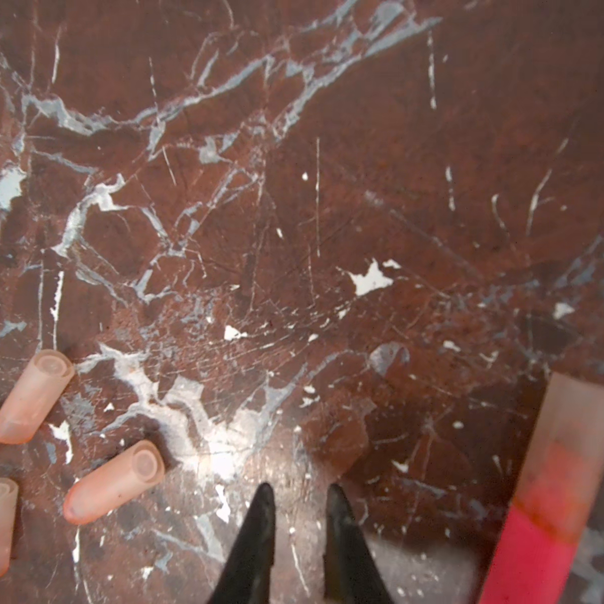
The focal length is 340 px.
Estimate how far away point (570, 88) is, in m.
0.090
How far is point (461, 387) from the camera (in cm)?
10.0
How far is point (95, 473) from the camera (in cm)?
12.6
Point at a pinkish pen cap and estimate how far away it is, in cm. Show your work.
Location: (131, 472)
Opposite edges: (64, 515), (159, 455)
Span in the image = sqrt((159 - 64)^2 + (515 - 455)^2) = 112 px
Actual span ≈ 4.3 cm
Depth = focal length * actual span / span in the image = 340 * 4.3 / 112 = 13.1 cm
